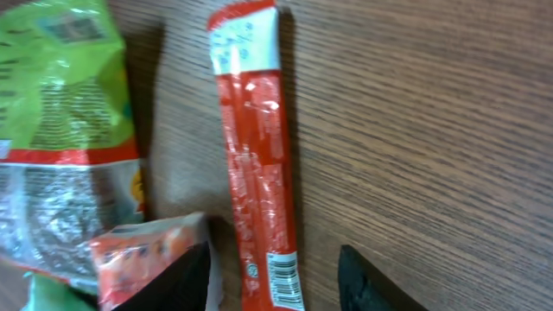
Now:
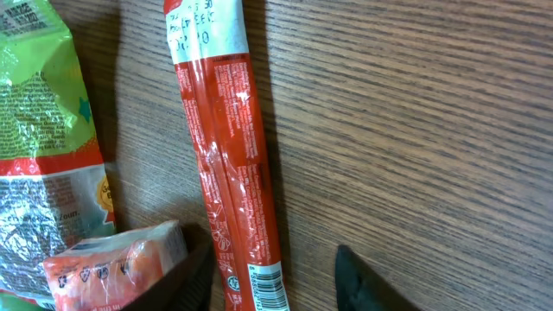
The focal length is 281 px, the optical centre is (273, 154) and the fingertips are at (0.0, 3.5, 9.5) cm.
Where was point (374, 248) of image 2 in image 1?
[379, 242]
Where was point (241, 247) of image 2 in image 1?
[262, 237]
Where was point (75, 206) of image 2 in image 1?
[113, 195]
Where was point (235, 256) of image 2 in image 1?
[256, 245]
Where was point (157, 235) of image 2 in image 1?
[189, 223]
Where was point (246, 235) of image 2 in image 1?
[268, 226]
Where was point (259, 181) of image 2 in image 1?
[282, 179]
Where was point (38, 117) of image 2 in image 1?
[88, 114]
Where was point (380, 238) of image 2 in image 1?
[385, 233]
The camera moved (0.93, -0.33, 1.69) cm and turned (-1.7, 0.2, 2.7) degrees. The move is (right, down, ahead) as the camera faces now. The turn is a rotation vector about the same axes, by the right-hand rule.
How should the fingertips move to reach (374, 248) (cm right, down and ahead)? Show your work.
Same point in image 1: (379, 242)
Lens distortion: small
Corrected for the turn = (379, 242) rotated by (1.7, -0.2, -2.7) degrees = (381, 228)
Disparity in y = 228 - 248 = -20 px
Pixels from centre = 228 - 154 = 74 px
Depth = (focal length * move down - pixels from centre * move ahead) / disparity = (281 * (-0.33) - 74 * 1.69) / (-20) = (-92.73 - 125.06) / (-20) = -217.79 / (-20) = 10.9 cm
Right of the camera = (x - centre x) * depth / focal length = (374 - 273) * 10.9 / 281 = 3.9 cm
Down from the camera = (y - centre y) * depth / focal length = (248 - 154) * 10.9 / 281 = 3.6 cm
From the fingertips = (right, down, depth) - fingertips = (3.9, 3.6, 10.9) - (0.0, 3.5, 9.5) = (3.9, 0.1, 1.4) cm
If I closed now, would that point be between the fingertips? maybe
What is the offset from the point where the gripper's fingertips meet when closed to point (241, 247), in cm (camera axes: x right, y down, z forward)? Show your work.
Same point in image 1: (262, 237)
Lens distortion: small
Corrected for the turn = (262, 237) rotated by (1.7, -0.2, -2.7) degrees = (265, 228)
Disparity in x = 265 - 241 = 24 px
Pixels from centre = 265 - 273 = -8 px
Depth = (focal length * move right - pixels from centre * move ahead) / disparity = (281 * 0.93 - (-8) * 1.69) / 24 = (261.33 - (-13.52)) / 24 = 274.85 / 24 = 11.5 cm
Right of the camera = (x - centre x) * depth / focal length = (241 - 273) * 11.5 / 281 = -1.3 cm
Down from the camera = (y - centre y) * depth / focal length = (247 - 154) * 11.5 / 281 = 3.8 cm
From the fingertips = (right, down, depth) - fingertips = (-1.3, 3.8, 11.5) - (0.0, 3.5, 9.5) = (-1.3, 0.3, 2.0) cm
If I closed now, would that point be between the fingertips? no
